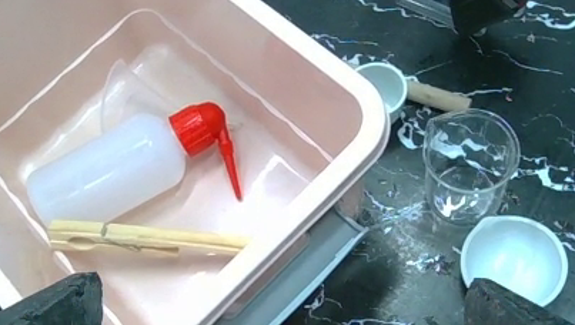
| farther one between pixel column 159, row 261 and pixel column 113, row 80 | Pixel column 113, row 80. |
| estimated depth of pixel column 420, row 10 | 20.1 inches. |
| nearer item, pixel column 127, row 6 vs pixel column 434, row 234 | Pixel column 434, row 234. |
